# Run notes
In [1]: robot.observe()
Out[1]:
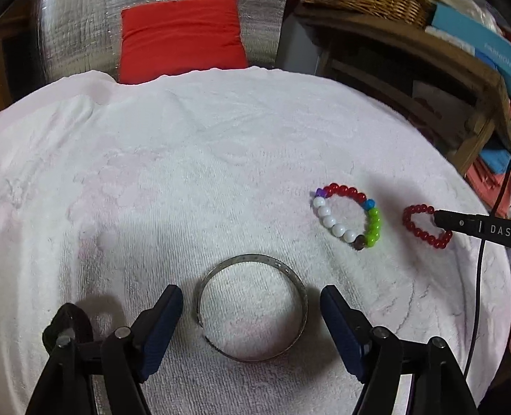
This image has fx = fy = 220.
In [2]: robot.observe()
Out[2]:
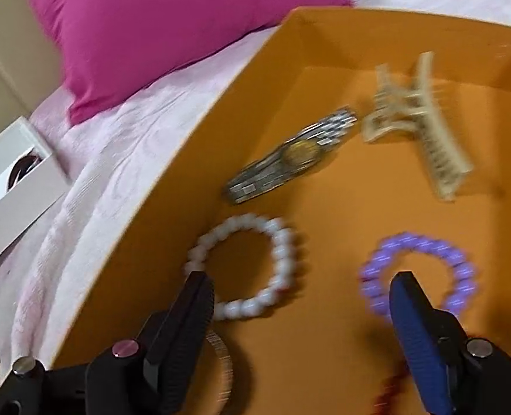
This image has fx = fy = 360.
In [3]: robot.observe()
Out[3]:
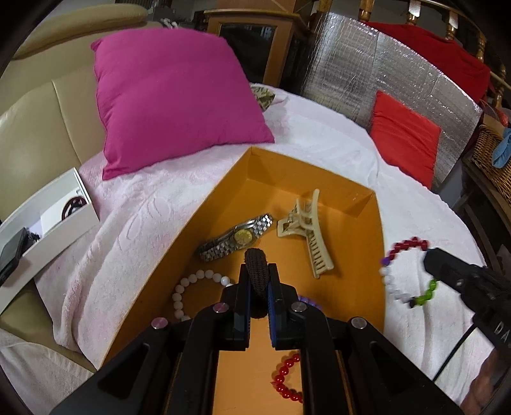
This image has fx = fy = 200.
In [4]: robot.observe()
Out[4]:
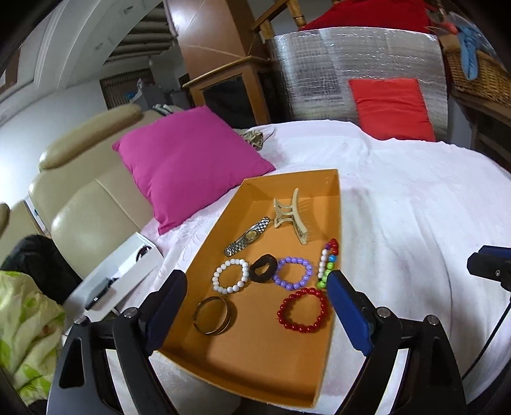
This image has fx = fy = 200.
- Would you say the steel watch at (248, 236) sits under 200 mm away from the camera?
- no
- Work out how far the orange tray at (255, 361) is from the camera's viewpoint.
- roughly 188 mm
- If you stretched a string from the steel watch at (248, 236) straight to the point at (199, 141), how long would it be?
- roughly 340 mm
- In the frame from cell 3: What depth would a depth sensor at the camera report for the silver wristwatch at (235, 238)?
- roughly 224 mm
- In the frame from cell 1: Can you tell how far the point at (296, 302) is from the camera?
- roughly 118 mm
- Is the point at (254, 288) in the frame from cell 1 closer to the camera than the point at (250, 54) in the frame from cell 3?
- yes
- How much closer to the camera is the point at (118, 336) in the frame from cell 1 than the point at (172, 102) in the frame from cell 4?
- 3761 mm
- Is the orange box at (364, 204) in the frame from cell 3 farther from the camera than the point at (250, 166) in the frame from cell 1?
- yes
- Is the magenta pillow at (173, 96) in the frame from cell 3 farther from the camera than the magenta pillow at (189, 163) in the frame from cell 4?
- no
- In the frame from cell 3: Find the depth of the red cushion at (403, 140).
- roughly 639 mm
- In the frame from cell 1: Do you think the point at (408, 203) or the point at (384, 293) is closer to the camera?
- the point at (384, 293)
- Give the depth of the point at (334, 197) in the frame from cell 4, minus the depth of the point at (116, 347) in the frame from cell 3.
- 275 mm
